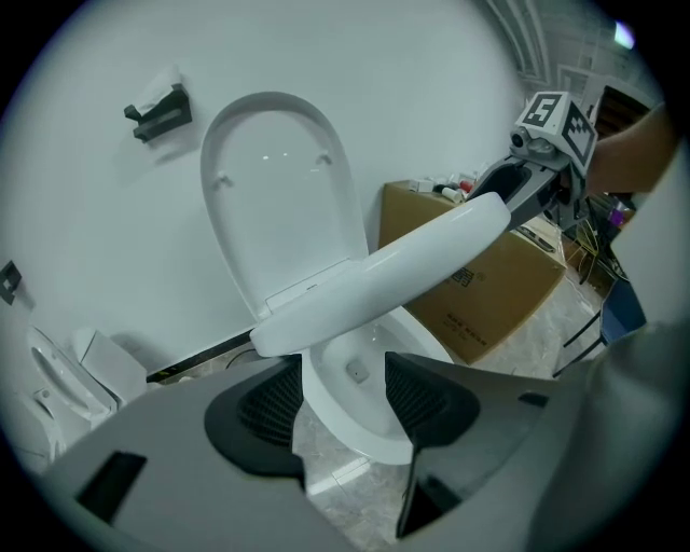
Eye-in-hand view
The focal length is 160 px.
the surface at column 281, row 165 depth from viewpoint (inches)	13.3
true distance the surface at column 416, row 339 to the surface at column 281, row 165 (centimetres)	55.9
